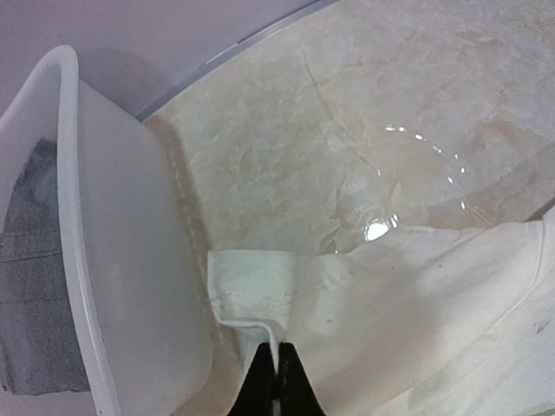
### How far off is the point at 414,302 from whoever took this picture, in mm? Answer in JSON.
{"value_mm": 164}

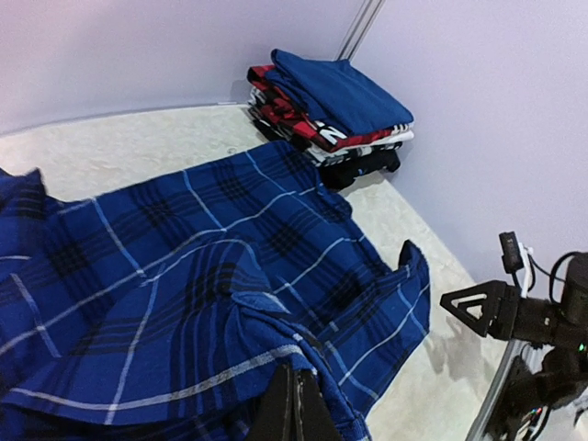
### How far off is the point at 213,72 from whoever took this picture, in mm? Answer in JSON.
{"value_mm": 536}

